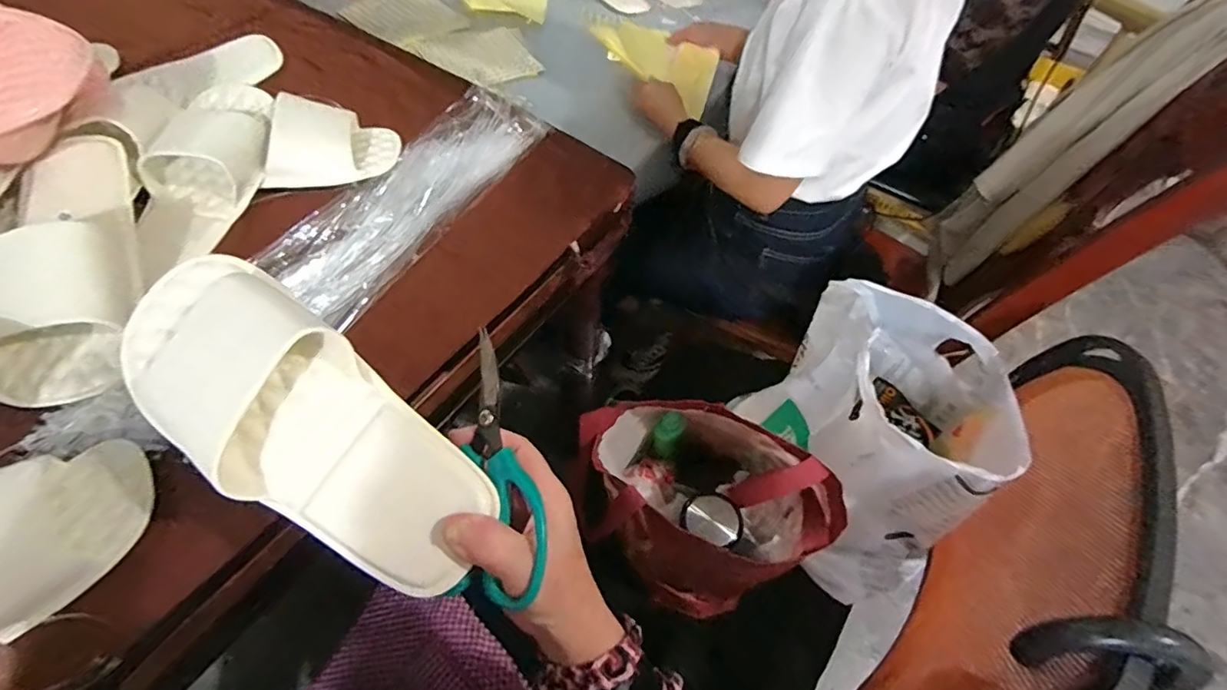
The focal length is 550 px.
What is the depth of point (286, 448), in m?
0.256
